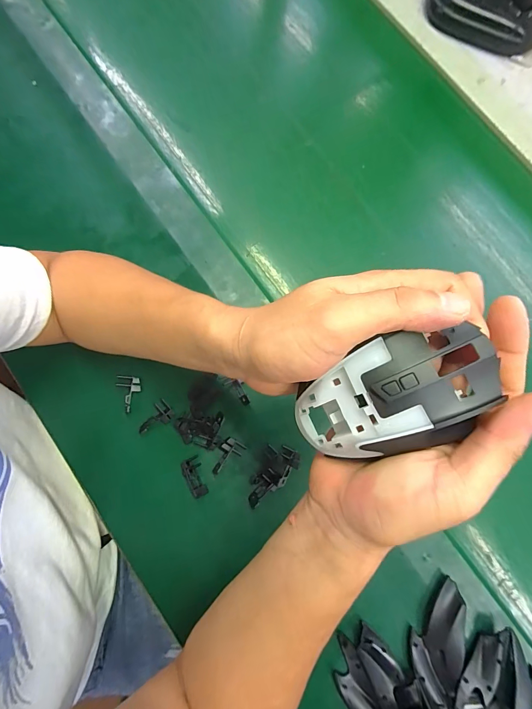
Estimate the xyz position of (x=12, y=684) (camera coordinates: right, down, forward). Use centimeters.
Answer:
(-16.9, 22.0, 22.7)

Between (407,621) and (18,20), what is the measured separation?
0.917 metres

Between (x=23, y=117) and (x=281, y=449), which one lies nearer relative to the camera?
(x=281, y=449)

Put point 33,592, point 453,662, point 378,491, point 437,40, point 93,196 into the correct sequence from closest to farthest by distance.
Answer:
point 378,491, point 33,592, point 453,662, point 93,196, point 437,40

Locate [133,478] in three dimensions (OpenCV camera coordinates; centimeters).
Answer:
(-17.2, 16.1, 44.2)

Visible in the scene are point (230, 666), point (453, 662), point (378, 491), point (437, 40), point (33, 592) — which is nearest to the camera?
point (378, 491)

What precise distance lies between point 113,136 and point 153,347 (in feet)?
1.145

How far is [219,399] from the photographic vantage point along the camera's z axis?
398mm

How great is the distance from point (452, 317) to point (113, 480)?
43.6 cm

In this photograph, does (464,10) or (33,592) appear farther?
(464,10)

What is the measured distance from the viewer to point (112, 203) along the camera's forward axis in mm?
432

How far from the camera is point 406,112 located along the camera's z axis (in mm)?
529

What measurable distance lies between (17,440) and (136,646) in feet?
1.026

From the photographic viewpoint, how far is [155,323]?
258 mm

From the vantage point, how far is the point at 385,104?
54.1 cm

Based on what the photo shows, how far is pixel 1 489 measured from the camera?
27.9 centimetres

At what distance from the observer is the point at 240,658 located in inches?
9.75

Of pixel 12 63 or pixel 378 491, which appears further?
pixel 12 63

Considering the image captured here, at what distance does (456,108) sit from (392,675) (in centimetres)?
69.9

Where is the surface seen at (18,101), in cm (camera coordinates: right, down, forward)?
(-32.8, -33.6, 45.2)

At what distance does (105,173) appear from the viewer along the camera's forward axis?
1.422ft

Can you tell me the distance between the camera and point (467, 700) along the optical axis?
0.346 meters

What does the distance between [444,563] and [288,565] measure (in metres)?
0.246
